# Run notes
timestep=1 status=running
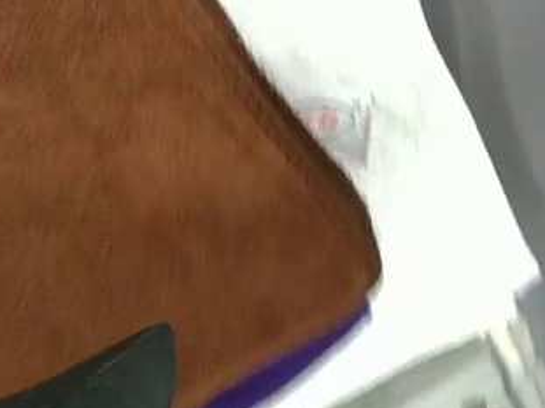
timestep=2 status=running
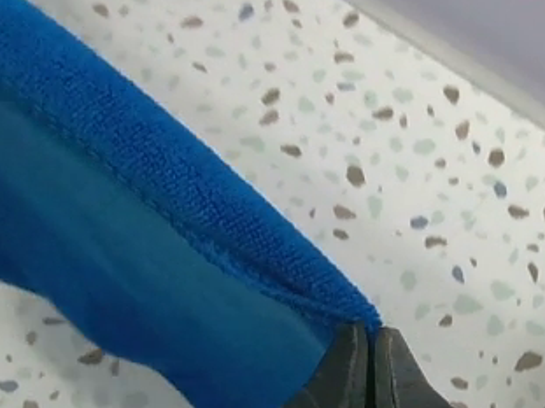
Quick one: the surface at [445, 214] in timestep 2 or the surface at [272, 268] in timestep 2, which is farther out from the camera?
That's the surface at [445, 214] in timestep 2.
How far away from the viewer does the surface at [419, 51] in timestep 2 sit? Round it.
About 0.67 metres from the camera.
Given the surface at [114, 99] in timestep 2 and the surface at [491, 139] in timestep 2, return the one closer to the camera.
The surface at [114, 99] in timestep 2 is nearer.
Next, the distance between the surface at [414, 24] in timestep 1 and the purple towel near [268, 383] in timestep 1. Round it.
Close to 0.12 metres.
